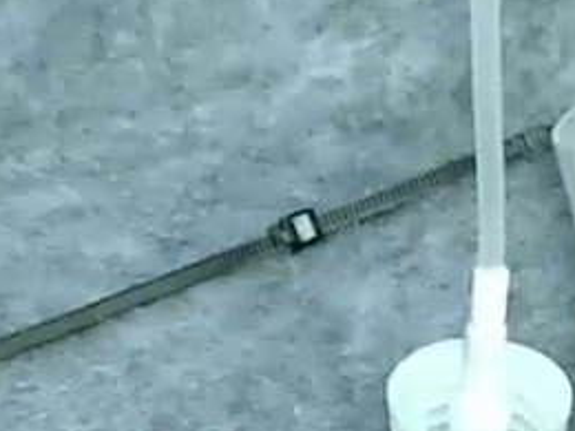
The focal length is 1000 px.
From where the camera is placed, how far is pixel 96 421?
0.14m

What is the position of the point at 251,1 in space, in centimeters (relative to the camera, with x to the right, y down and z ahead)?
(-0.4, -2.3, 11.4)

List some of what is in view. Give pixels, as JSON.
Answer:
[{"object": "black zip tie", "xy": [131, 301]}]

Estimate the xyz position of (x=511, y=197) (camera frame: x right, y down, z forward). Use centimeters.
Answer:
(2.7, -0.2, 12.1)

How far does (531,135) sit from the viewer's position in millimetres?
118

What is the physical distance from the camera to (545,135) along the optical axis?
0.12 m

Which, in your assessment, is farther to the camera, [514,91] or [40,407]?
[40,407]

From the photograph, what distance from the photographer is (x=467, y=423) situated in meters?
0.12

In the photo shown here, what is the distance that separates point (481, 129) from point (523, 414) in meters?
0.04

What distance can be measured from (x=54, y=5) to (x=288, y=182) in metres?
0.03

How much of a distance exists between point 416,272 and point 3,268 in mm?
51

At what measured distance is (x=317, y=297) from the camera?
5.03 inches

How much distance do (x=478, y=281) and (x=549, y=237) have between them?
1.6 cm

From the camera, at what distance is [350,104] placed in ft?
0.39

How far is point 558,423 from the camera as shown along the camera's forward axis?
11.6 centimetres

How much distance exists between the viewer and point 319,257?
0.13 m

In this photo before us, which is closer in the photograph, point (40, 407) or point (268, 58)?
point (268, 58)
